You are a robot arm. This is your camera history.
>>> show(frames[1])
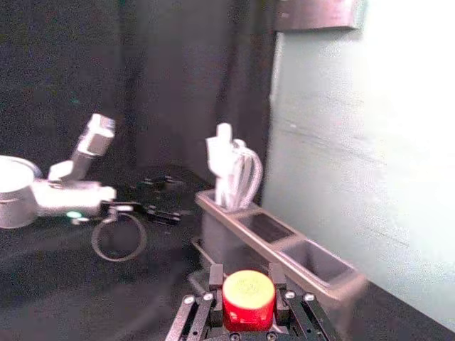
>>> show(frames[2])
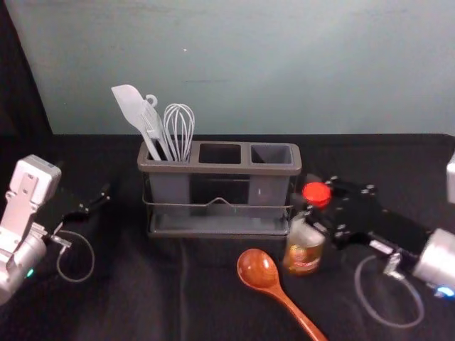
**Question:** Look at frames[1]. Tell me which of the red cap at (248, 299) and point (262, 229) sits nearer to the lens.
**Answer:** The red cap at (248, 299)

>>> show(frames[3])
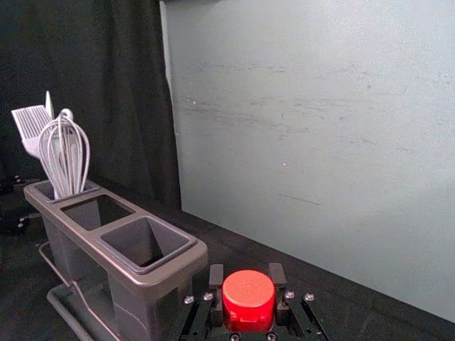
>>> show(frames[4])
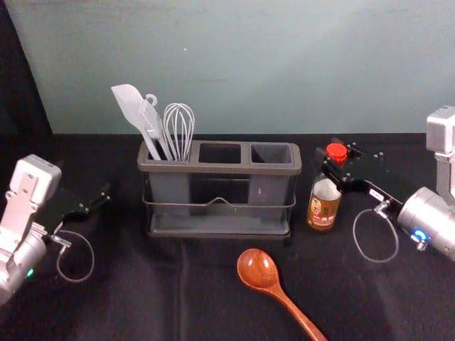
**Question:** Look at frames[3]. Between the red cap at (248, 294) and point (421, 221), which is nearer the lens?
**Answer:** The red cap at (248, 294)

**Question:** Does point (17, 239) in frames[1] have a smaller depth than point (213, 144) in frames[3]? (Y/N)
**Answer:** Y

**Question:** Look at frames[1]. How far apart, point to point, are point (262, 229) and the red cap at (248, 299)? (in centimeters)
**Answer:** Around 21.1 cm

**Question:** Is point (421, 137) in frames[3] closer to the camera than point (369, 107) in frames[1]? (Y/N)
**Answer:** Y

